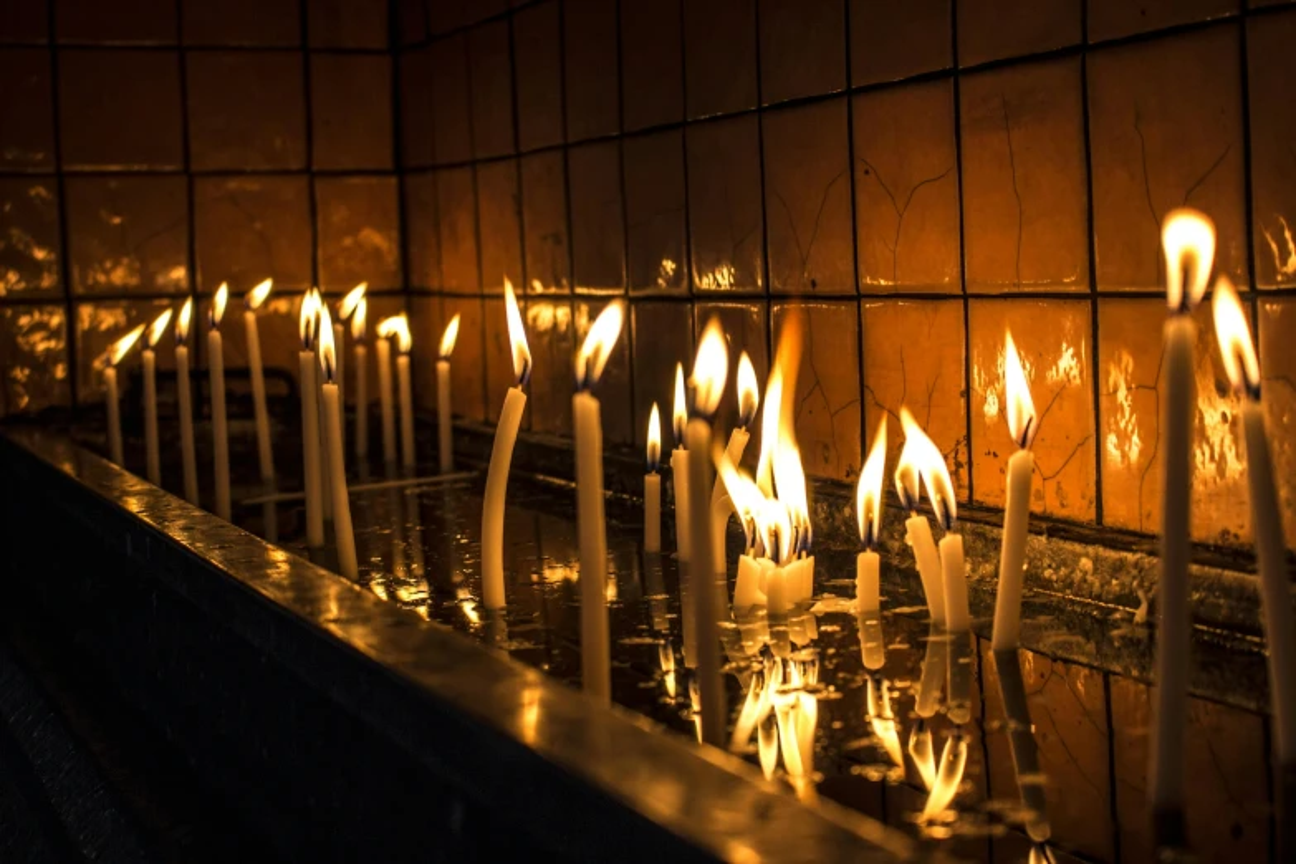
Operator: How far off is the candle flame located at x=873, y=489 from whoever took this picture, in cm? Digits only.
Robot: 105.5
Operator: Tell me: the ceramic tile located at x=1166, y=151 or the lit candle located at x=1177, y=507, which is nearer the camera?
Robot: lit candle
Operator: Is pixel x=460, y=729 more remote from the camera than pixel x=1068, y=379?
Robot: No.
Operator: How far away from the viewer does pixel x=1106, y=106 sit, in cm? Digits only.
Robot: 114.7
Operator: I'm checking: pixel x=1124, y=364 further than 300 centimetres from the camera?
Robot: No.
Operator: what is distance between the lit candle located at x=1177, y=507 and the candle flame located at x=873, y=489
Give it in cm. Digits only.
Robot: 30.0
